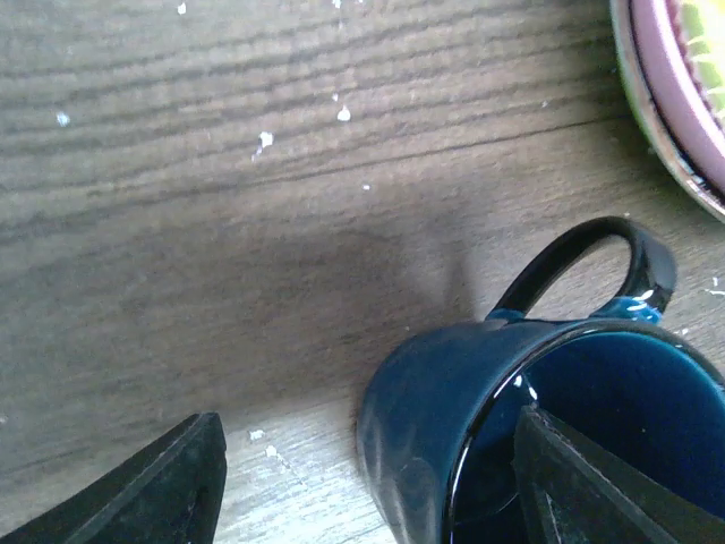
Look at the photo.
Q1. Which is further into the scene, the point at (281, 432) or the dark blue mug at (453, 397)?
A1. the point at (281, 432)

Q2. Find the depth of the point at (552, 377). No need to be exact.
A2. 16 cm

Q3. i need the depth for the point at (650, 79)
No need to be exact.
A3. 17 cm

